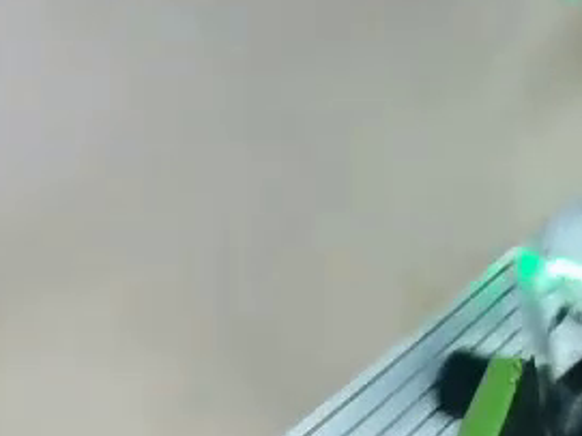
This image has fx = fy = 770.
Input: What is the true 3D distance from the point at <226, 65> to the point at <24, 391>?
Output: 0.209m
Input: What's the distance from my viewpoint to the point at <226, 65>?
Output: 0.433m
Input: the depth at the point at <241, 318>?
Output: 0.462m
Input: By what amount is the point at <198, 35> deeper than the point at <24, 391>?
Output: 0.077m
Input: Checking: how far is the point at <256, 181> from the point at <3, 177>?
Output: 0.174m
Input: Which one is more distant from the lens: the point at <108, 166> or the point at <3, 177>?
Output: The point at <108, 166>
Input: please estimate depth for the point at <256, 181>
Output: 0.464m
